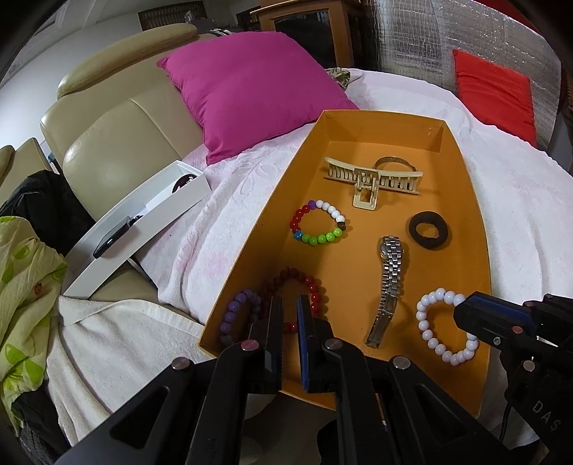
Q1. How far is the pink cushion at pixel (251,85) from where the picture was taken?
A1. 14.5in

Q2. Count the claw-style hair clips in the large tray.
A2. One

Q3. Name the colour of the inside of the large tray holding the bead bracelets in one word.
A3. Orange

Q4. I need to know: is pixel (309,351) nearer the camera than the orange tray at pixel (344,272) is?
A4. yes

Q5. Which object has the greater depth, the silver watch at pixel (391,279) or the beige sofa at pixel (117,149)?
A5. the beige sofa

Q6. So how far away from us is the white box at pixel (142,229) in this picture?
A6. 11.2in

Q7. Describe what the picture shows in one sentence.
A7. A black robotic gripper reaches over an orange tray holding beaded bracelets, a hair clip, a metal-banded watch and dark bands, set on a white cloth with cushions and a smaller white tray nearby.

